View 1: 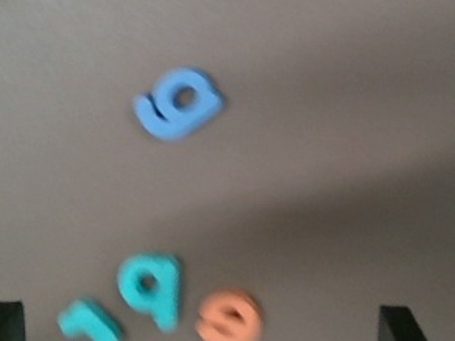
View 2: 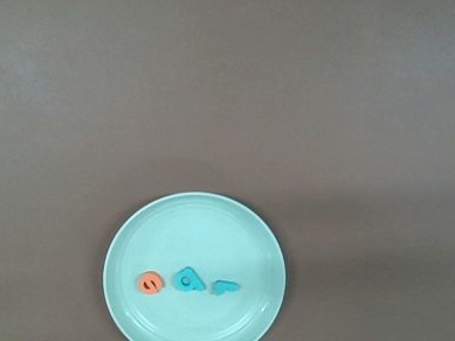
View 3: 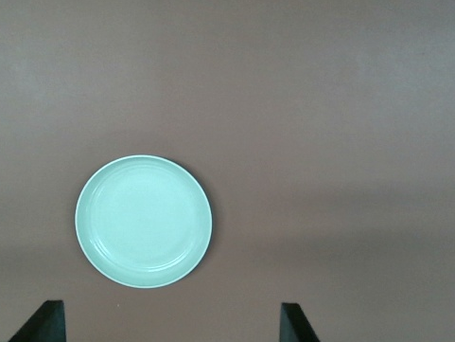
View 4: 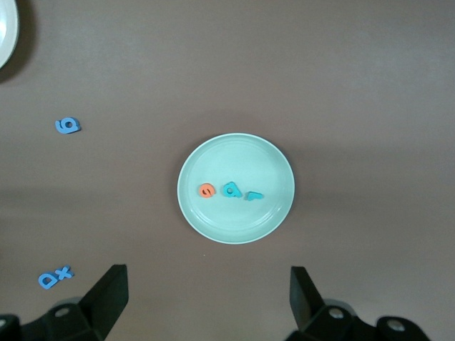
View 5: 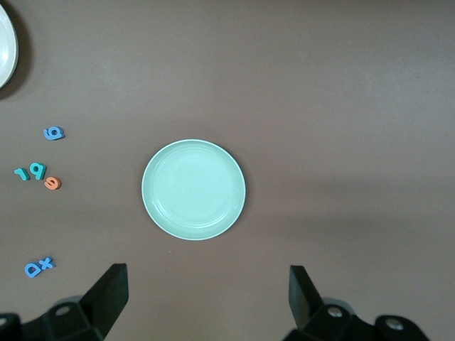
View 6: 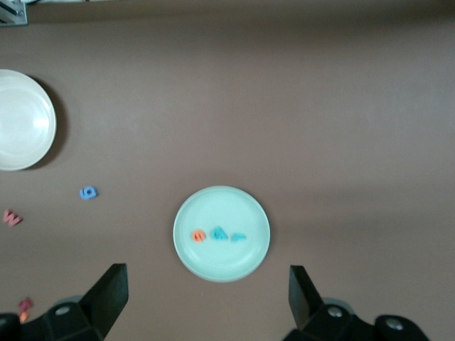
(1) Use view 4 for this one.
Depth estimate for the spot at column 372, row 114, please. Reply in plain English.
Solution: It's 46.9 centimeters away.
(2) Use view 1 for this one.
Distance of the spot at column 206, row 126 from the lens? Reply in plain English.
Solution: Depth: 26.3 centimeters.
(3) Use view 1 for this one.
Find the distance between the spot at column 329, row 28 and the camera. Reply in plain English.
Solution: That's 24.9 centimeters.
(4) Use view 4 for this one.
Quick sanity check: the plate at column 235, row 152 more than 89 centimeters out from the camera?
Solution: no
